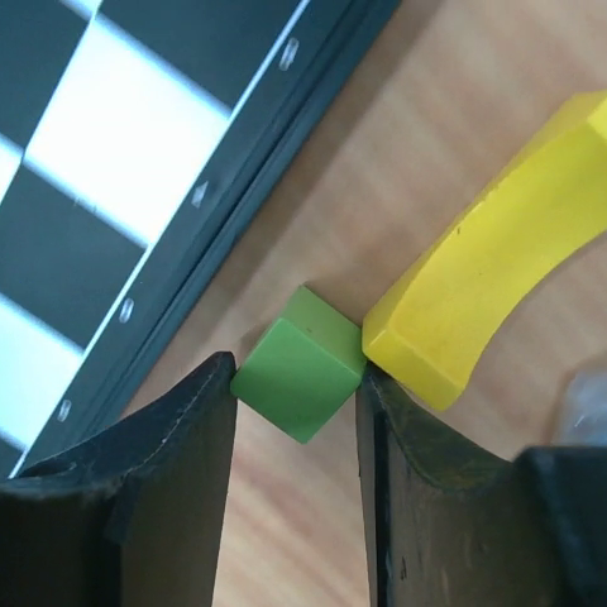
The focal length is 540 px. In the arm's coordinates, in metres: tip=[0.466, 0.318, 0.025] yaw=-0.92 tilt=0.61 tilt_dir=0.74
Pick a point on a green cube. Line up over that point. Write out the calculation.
Green cube: pixel (299, 378)
Where the gripper would land: (295, 366)
Offset right in the image: about 0.003 m
Offset up in the image: about 0.005 m, after correcting for the viewing angle (in raw pixels, the point is below the landing spot)
Image right, in the arm's axes = (cos(yaw), sin(yaw)) = (cos(-0.92), sin(-0.92)) = (0.606, -0.796)
Image up, in the arm's axes = (-sin(yaw), cos(yaw)) = (0.796, 0.606)
Move = offset right * image right + offset up * image up = 0.003 * (0.606, -0.796) + 0.005 * (0.796, 0.606) = (0.006, 0.001) m
Target = tip + move = (0.466, 0.318) + (0.006, 0.001) = (0.472, 0.319) m
Length of the move = sqrt(0.006^2 + 0.001^2) = 0.006 m
Lined up before moving (within 0.02 m)? 0.006 < 0.02, so yes
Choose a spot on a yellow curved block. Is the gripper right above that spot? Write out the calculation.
Yellow curved block: pixel (520, 245)
Where the gripper would land: (295, 366)
Offset right in the image: about 0.052 m
Offset up in the image: about 0.037 m
Image right, in the arm's axes = (cos(yaw), sin(yaw)) = (cos(-0.92), sin(-0.92)) = (0.606, -0.796)
Image up, in the arm's axes = (-sin(yaw), cos(yaw)) = (0.796, 0.606)
Move = offset right * image right + offset up * image up = 0.052 * (0.606, -0.796) + 0.037 * (0.796, 0.606) = (0.061, -0.019) m
Target = tip + move = (0.466, 0.318) + (0.061, -0.019) = (0.527, 0.299) m
Length of the move = sqrt(0.061^2 + (-0.019)^2) = 0.064 m
Lined up (within 0.02 m)? 0.064 >= 0.02, so no
